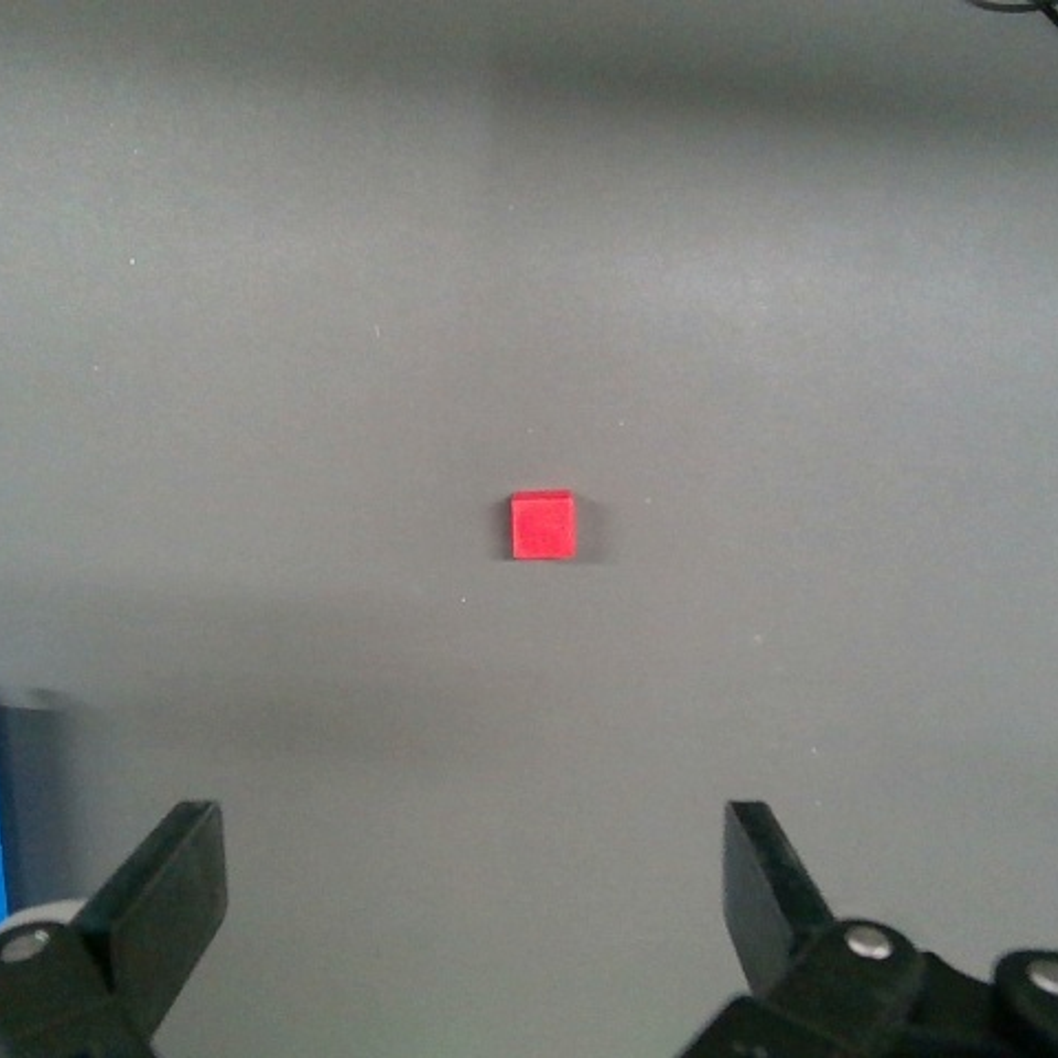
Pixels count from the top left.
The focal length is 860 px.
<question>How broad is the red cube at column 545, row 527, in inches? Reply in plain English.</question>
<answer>To fit around the red cube at column 545, row 527, the fingers should spread 1.6 inches.</answer>
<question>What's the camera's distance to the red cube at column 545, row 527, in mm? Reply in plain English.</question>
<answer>Looking through the camera, the red cube at column 545, row 527 is about 508 millimetres away.</answer>
